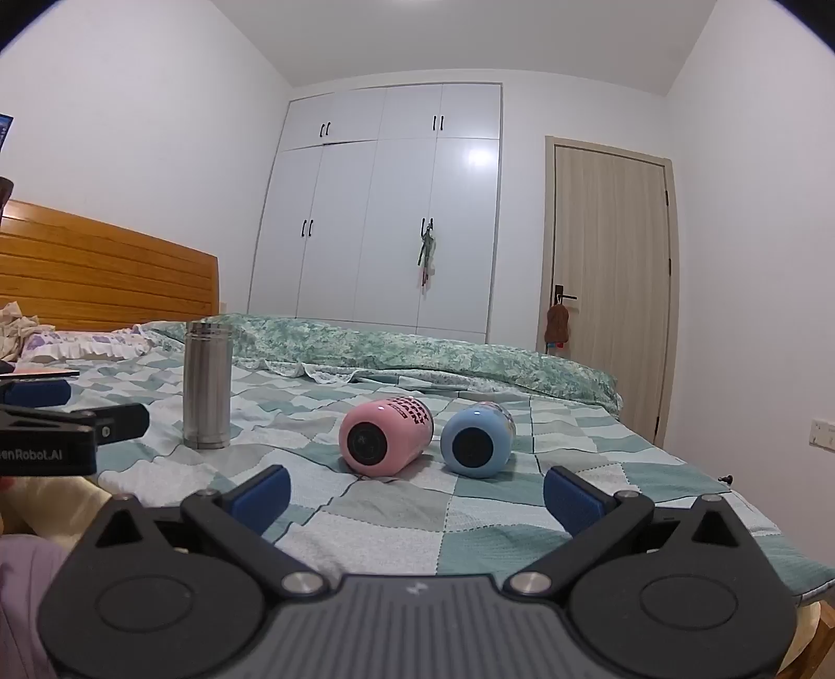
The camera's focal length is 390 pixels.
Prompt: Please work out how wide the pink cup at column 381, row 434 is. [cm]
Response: 7.7 cm or so.

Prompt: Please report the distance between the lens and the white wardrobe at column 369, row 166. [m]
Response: 2.356 m from the camera.

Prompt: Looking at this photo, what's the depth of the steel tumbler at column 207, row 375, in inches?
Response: Approximately 15.3 in.

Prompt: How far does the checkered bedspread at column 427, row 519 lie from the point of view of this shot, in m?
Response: Roughly 0.282 m.

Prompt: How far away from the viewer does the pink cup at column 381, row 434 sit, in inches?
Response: Roughly 14.8 in from the viewpoint.

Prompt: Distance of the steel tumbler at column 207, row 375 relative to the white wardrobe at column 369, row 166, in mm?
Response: 2435 mm or so.

